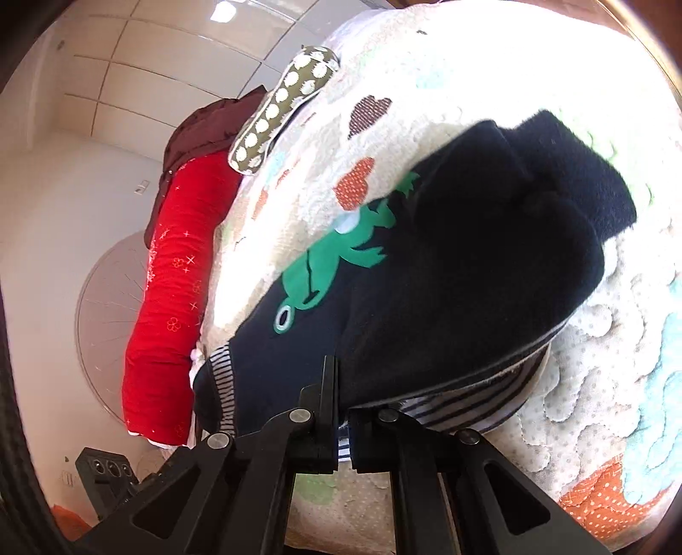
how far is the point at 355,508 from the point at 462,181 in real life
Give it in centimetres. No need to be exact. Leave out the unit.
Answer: 20
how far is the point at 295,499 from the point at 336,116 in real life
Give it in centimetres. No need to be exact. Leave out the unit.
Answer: 46
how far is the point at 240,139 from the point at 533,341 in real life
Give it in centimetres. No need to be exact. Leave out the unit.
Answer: 74
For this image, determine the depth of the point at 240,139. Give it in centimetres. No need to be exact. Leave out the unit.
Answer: 58
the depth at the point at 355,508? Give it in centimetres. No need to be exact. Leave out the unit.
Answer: 13
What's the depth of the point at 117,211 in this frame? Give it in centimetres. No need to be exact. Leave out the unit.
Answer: 140
